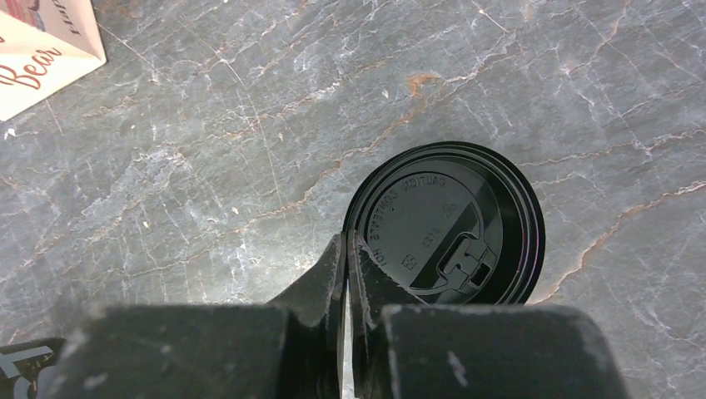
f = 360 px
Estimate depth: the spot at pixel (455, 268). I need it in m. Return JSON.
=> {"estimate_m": 0.194}
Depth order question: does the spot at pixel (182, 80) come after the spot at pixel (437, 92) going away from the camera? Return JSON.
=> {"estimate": true}
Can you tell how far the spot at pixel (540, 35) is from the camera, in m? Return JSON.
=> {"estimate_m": 0.202}
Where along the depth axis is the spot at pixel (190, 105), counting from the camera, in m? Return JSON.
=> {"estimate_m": 0.255}
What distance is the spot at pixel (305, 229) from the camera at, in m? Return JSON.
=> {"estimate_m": 0.227}
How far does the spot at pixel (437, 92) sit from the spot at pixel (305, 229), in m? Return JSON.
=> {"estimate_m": 0.116}
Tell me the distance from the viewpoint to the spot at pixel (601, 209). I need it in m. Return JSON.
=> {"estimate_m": 0.188}
